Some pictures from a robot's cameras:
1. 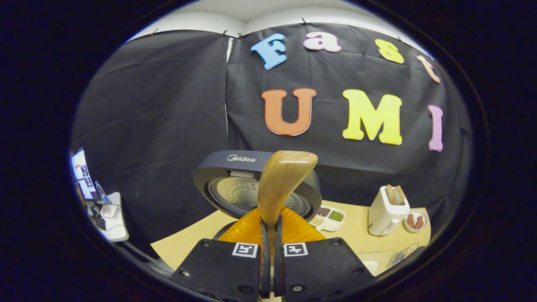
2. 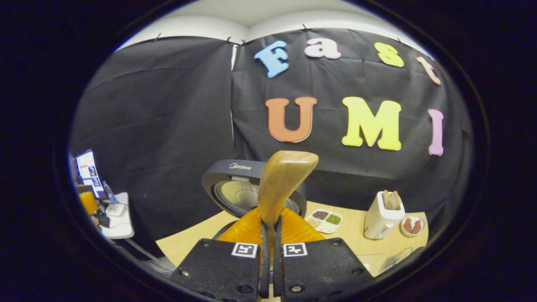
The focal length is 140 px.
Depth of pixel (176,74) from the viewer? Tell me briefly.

Close to 74.8 cm.

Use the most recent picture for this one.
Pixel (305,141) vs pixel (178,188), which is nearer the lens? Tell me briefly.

Pixel (305,141), it seems.

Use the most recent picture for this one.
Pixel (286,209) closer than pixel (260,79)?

yes

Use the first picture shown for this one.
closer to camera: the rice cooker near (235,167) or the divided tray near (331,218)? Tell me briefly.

The rice cooker.

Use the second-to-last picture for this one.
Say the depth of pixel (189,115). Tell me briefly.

76.0 cm from the camera.

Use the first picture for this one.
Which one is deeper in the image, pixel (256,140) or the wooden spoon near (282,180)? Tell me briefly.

Pixel (256,140).

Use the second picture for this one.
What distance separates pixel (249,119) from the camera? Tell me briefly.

Maybe 81.7 cm.

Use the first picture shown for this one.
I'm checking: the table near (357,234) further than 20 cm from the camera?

yes

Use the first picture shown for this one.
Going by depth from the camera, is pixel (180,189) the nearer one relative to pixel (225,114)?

no

